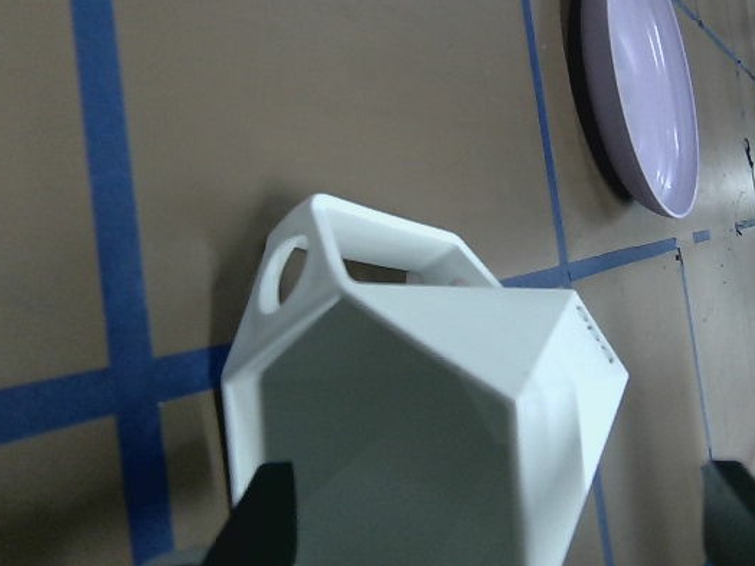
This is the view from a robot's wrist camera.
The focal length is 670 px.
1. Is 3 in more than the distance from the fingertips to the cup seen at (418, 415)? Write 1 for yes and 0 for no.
1
